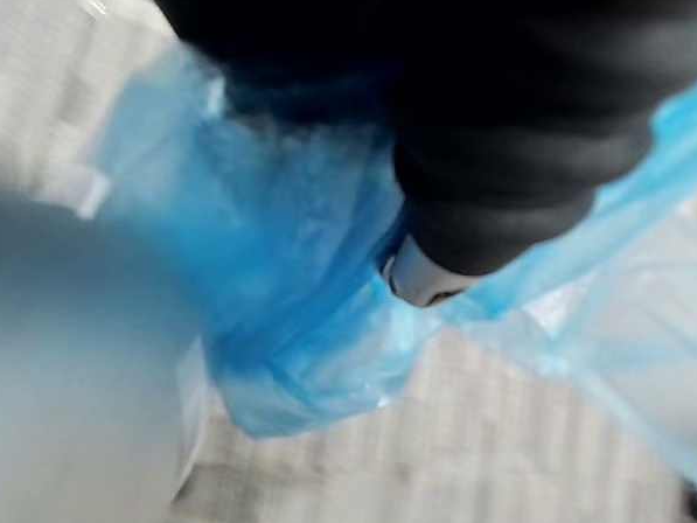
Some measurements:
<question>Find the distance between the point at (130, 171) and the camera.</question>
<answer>15.8 cm</answer>
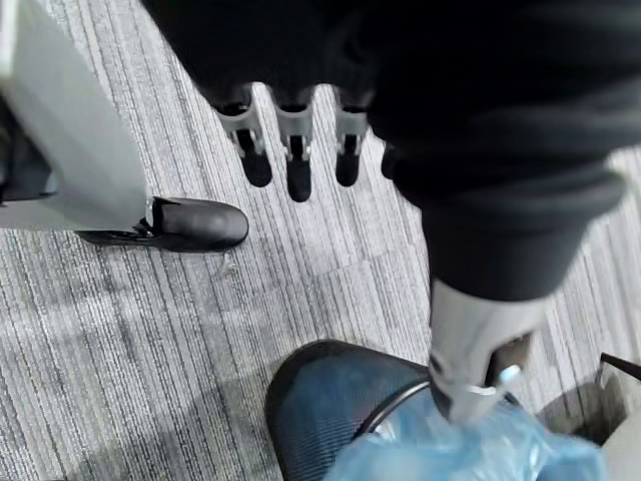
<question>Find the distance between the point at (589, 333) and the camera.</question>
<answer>71.6 cm</answer>
